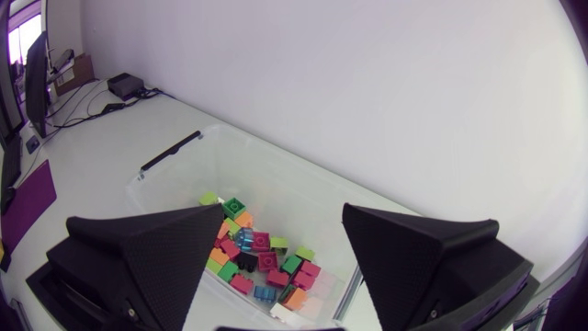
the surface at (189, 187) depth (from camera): 31 centimeters.
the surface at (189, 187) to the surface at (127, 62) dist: 100 centimeters.
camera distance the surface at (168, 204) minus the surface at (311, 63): -15 centimeters.
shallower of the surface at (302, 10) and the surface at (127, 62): The surface at (302, 10).
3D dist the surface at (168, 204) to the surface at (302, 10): 44 centimeters.
